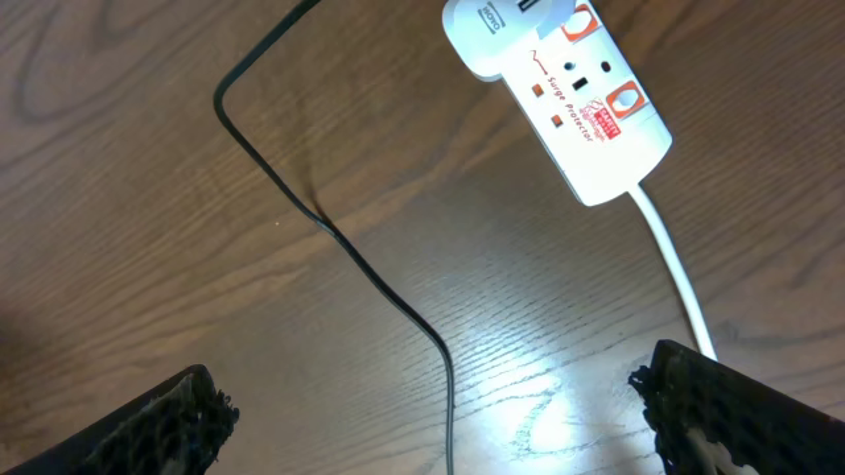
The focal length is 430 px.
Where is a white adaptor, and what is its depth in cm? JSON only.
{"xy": [515, 46], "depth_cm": 23.1}
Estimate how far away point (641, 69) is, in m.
0.27
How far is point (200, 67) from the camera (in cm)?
32.8
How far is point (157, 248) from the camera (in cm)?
36.7
